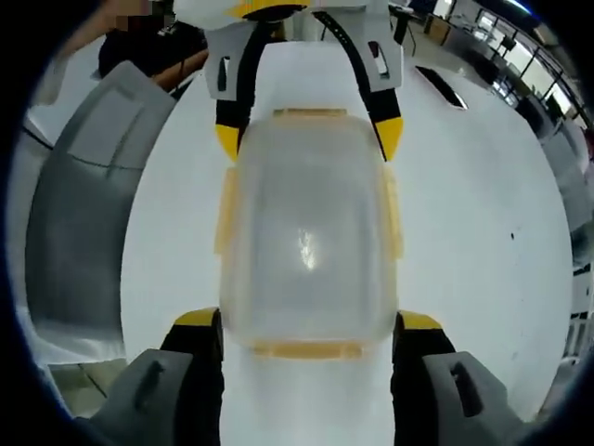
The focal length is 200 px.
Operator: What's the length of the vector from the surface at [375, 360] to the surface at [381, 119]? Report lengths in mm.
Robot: 209 millimetres.
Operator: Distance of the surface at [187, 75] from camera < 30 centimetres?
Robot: Nope.
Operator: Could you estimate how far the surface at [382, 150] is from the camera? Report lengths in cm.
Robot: 13.1 centimetres.
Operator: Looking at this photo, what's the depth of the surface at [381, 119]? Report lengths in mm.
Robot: 106 millimetres.
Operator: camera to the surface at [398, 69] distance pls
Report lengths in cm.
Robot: 7.6 centimetres.
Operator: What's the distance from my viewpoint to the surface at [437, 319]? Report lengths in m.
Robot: 0.159 metres.
